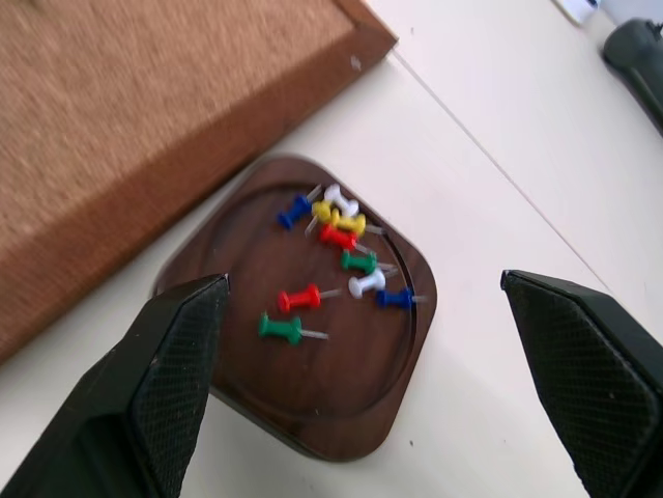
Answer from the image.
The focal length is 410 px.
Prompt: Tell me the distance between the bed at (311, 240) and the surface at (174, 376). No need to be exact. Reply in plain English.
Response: This image doesn't seem to have a bed in it.

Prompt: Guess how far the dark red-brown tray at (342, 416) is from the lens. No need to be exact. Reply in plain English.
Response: Looks like 0.15 meters.

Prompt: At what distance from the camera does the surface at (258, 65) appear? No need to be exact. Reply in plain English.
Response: It's roughly 0.17 meters from the lens.

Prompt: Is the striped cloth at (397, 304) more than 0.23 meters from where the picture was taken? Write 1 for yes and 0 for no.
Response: This image doesn't seem to have a striped cloth in it.

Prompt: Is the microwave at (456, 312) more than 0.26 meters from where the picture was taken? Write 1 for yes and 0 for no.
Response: I don't see any microwave in this image.

